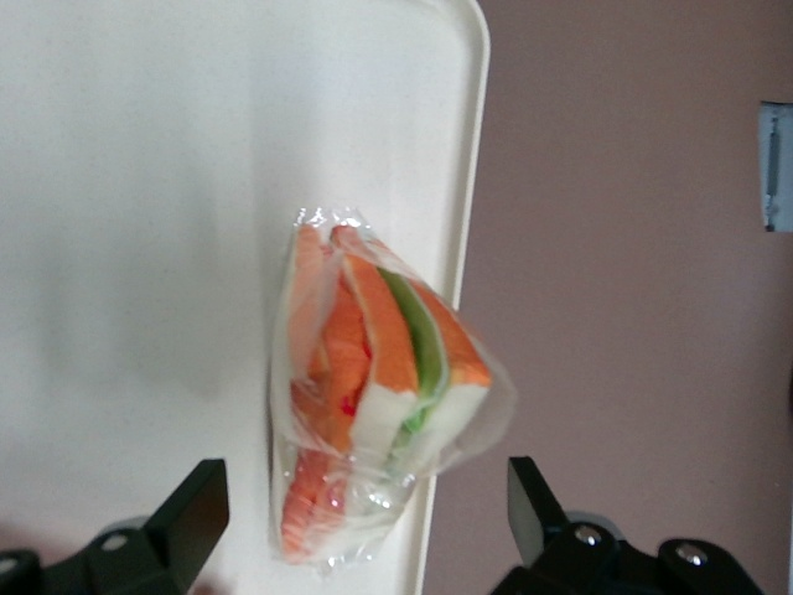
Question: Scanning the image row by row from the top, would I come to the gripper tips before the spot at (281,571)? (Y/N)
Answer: Y.

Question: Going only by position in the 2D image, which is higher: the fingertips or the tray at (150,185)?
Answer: The tray at (150,185).

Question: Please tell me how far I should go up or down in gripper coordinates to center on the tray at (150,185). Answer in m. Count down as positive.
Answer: -0.094

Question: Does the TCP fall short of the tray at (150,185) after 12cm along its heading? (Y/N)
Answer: N.

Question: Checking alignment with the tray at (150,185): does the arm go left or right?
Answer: left

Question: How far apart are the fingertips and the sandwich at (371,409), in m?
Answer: 0.039

